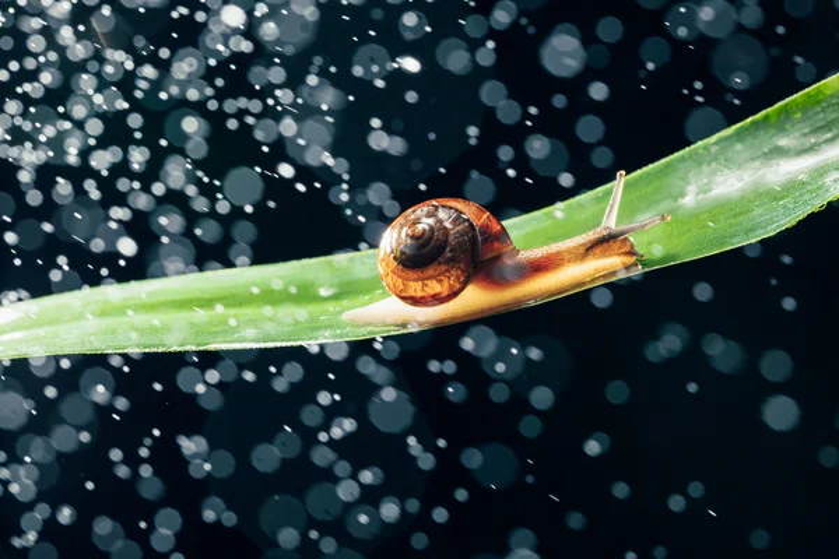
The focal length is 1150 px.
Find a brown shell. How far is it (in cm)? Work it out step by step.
Position in the image: (438, 249)
Edge pixels: (382, 280), (495, 218)
Size in the image = √((495 - 382)² + (280 - 218)²) = 129 px
Actual size ≈ 1.9 cm
Depth = focal length · actual size / size in the image = 1150 · 1.9 / 129 = 16.9 cm
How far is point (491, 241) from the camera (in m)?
0.169
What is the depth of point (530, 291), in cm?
17.7
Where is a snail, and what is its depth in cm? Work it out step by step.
Position in the image: (487, 263)
Edge pixels: (344, 313), (669, 218)
Size in the image = √((669 - 344)² + (313 - 218)²) = 339 px
Actual size ≈ 5.0 cm
Depth = focal length · actual size / size in the image = 1150 · 5.0 / 339 = 17.0 cm
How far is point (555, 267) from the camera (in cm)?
17.3
